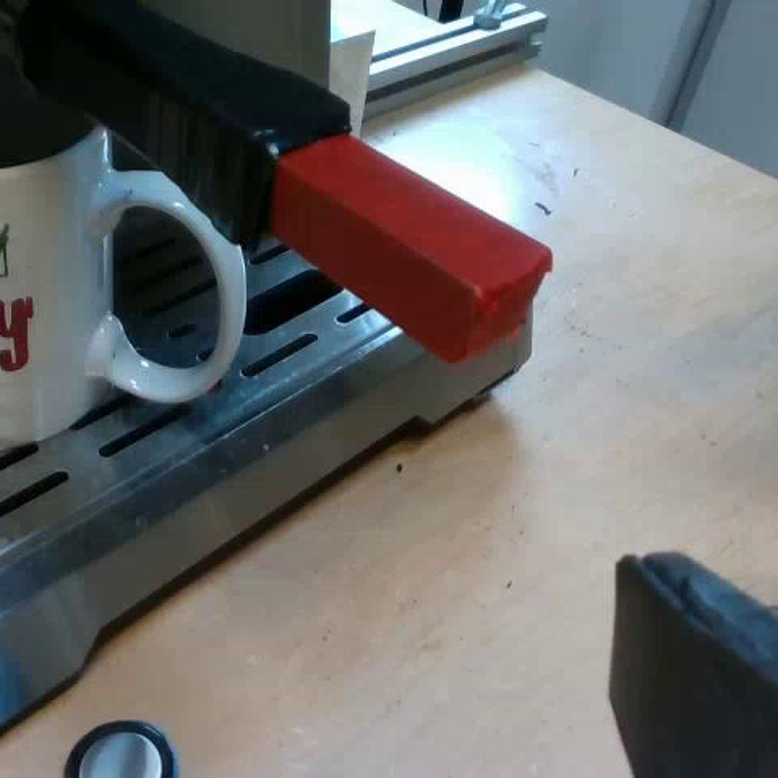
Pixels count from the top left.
I need the red-ended handle at the espresso machine located at <68, 527>. Do I move it left or right in the picture? left
What depth direction, closer to the camera or farther from it, takes the red-ended handle to the espresso machine located at <68, 527>? farther
When the red-ended handle is moved to the espresso machine located at <68, 527>, is the motion up or down in the image? down
